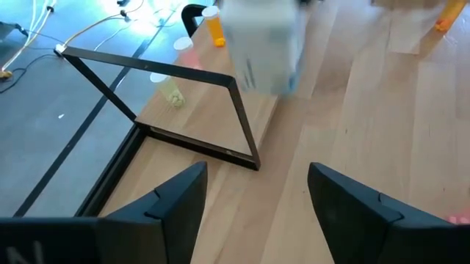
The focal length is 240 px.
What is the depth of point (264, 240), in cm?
28.9
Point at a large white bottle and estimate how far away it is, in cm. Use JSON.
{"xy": [263, 23], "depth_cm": 10.7}
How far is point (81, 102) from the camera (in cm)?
171.2
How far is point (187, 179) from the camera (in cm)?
8.5
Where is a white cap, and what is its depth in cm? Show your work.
Position in the image: (183, 43)
Opposite edges: (174, 47), (191, 40)
Apparent size = √((191 − 174)² + (47 − 40)²) = 18 px
Physical size ≈ 2.6 cm
Distance from the camera = focal length × physical size / apparent size = 240 × 2.6 / 18 = 34.7 cm
